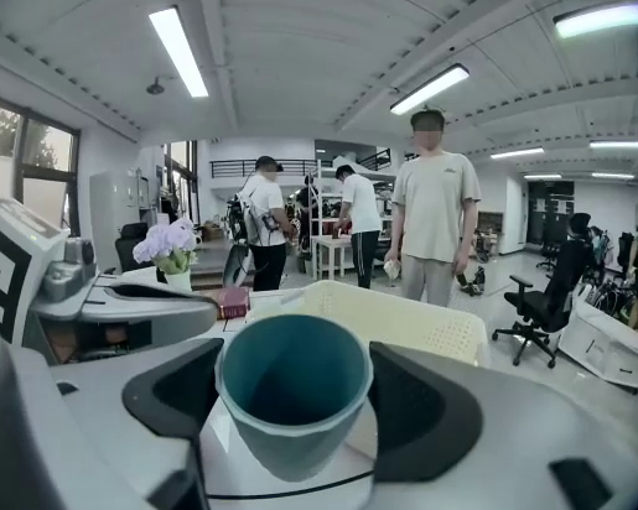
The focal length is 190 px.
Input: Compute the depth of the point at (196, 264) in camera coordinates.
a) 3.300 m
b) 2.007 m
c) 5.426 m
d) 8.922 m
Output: a)
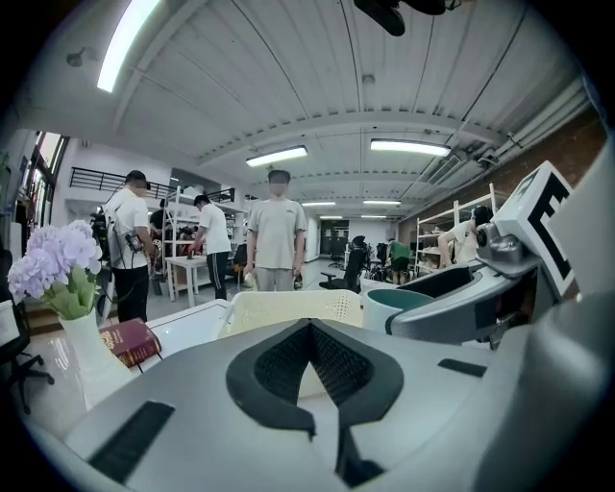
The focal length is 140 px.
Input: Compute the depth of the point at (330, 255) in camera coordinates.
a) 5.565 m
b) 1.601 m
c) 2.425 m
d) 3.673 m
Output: a)
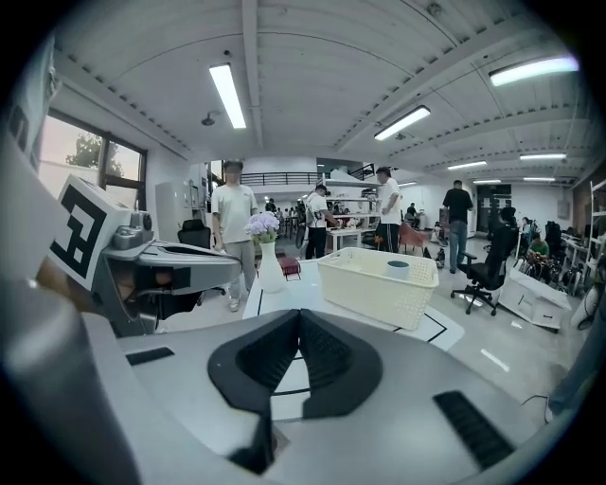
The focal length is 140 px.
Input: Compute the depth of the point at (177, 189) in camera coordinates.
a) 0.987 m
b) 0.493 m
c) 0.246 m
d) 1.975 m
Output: d)
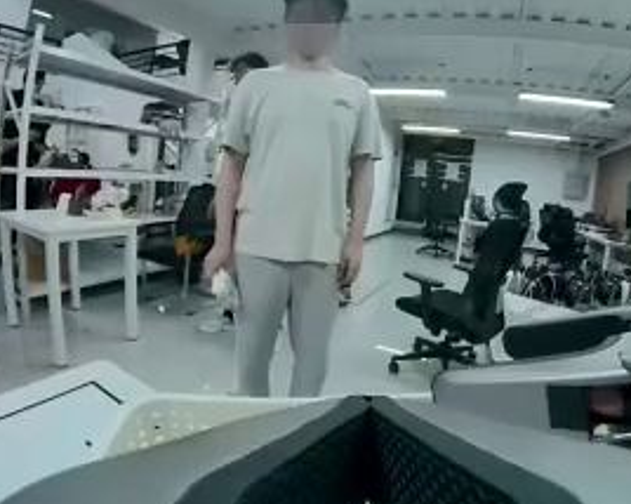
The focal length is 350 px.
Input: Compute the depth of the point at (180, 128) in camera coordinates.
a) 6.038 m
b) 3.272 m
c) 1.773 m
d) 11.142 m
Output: b)
